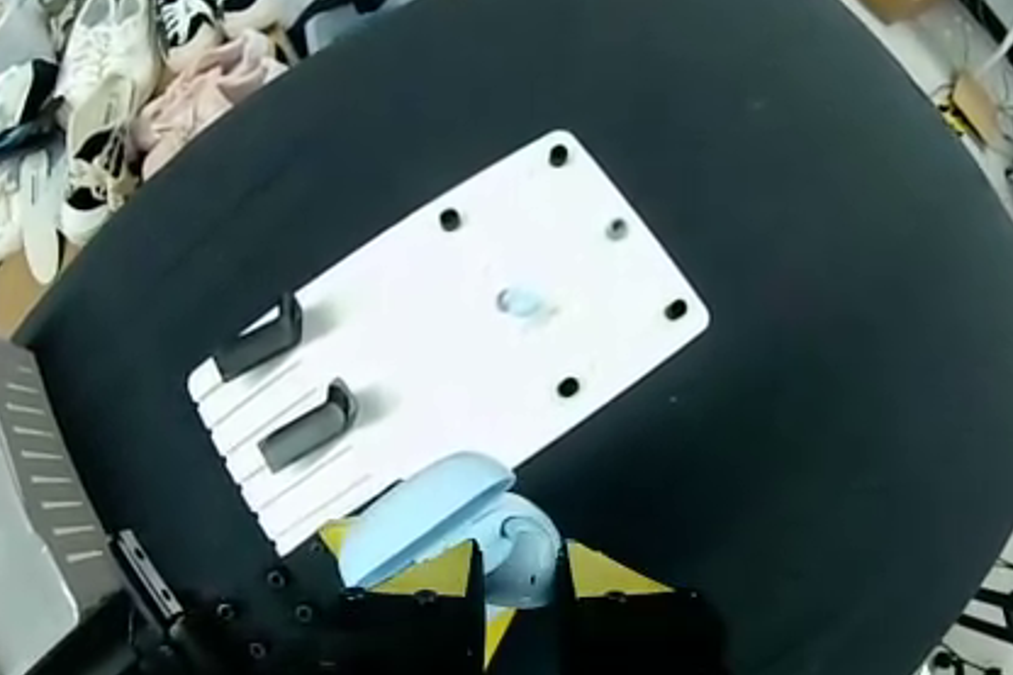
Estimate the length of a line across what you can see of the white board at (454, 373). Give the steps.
Real span ≈ 15.7 cm
Endpoints: (369, 245), (515, 464)
Span in pixels = √((515 - 369)² + (464 - 245)²) = 263 px
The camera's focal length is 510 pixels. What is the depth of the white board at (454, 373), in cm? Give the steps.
Depth = focal length × real span / span in pixels = 510 × 15.7 / 263 = 30.4 cm
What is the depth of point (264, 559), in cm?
27.5
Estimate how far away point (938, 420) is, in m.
0.31
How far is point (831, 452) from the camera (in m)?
0.30
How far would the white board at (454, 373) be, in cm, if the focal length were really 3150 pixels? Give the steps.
Depth = focal length × real span / span in pixels = 3150 × 15.7 / 263 = 188.0 cm
